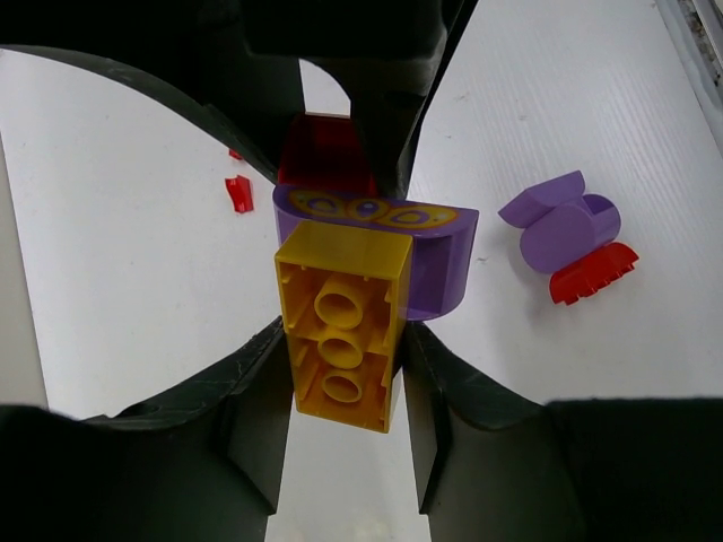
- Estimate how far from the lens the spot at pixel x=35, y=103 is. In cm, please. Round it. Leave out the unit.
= 54
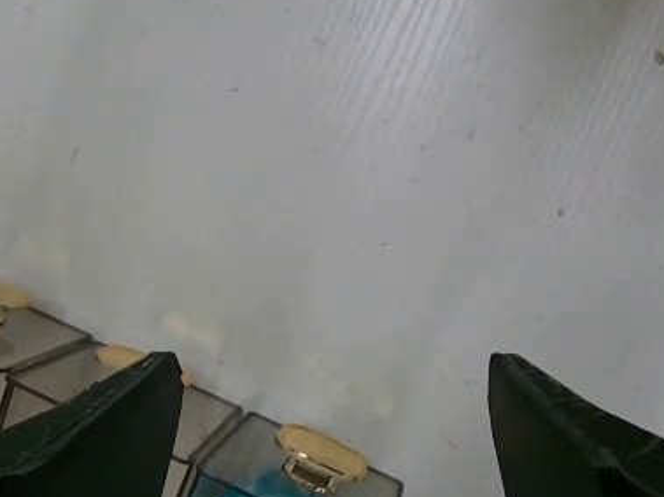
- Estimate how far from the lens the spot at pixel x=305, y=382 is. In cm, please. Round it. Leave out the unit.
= 31
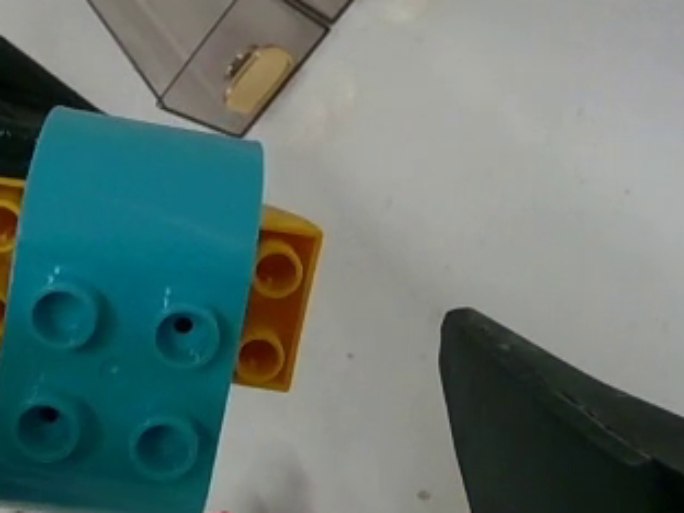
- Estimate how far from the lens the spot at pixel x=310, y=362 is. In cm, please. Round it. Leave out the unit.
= 42
